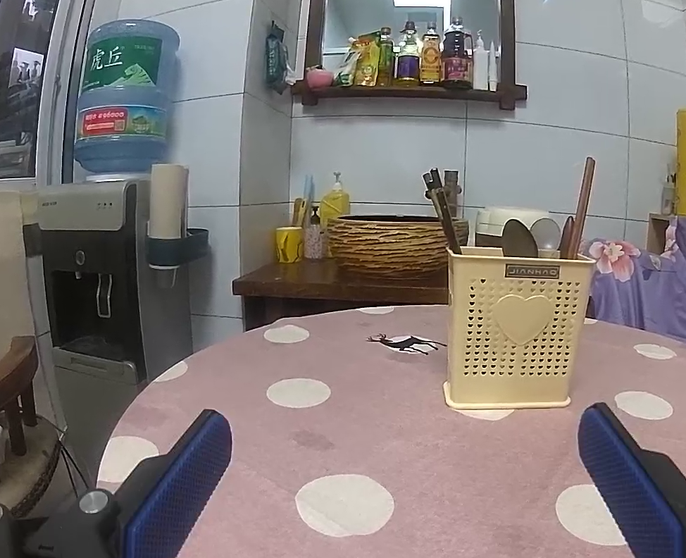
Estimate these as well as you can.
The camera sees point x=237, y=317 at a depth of 45.4 in.
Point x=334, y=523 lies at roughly 10.0 in from the camera.
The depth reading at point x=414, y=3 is 50.5 in.
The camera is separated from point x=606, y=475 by 3.2 in.
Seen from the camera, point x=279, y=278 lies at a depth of 42.4 in.
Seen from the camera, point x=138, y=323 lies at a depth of 36.5 in.
